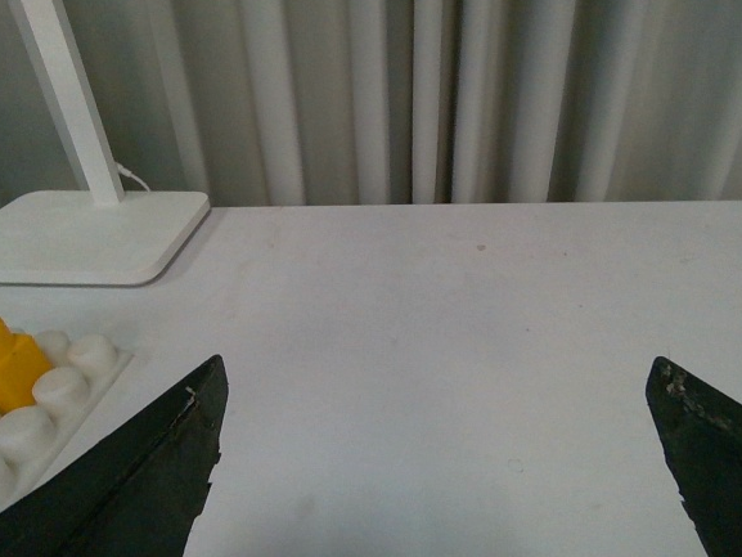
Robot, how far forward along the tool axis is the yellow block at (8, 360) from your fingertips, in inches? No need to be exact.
6in.

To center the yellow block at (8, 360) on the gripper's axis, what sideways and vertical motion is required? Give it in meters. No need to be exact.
Left 0.23m, then down 0.13m.

